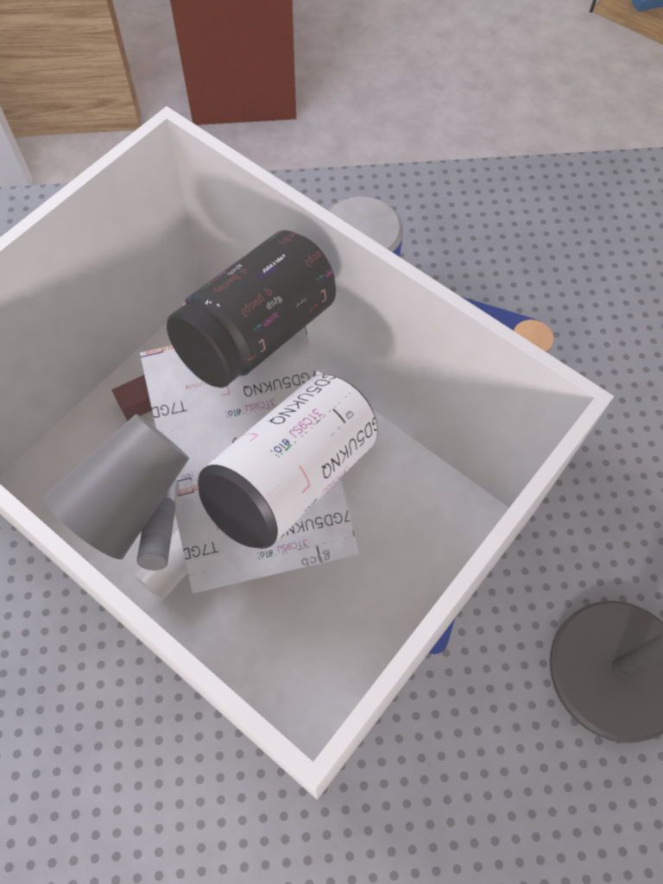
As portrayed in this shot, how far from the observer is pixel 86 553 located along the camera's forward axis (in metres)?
0.69

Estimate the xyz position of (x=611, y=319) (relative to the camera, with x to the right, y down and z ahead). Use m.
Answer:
(0.281, -0.122, 0.806)

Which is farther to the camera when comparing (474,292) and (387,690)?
(474,292)

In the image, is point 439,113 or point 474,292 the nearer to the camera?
point 474,292

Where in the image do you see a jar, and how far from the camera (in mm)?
(252, 308), 537 mm

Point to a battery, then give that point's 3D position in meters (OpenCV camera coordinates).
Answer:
(158, 533), at (-0.119, 0.063, 0.551)

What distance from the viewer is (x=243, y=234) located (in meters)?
0.67

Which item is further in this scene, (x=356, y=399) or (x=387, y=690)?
(x=356, y=399)

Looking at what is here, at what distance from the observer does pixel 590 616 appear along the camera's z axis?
664 millimetres

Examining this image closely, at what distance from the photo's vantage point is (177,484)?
23.28 inches

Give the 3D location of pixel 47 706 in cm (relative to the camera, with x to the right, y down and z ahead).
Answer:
(-22.7, 21.1, 64.2)

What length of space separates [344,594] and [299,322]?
0.798ft

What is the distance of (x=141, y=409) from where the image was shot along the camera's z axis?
74.1cm

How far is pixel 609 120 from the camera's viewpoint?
2129 mm

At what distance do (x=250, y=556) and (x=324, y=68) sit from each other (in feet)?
6.38

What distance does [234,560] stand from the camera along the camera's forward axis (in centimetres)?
59.9

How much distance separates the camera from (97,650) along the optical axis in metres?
0.66

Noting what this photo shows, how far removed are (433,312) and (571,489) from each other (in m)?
0.25

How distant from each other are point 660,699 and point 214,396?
1.389 feet
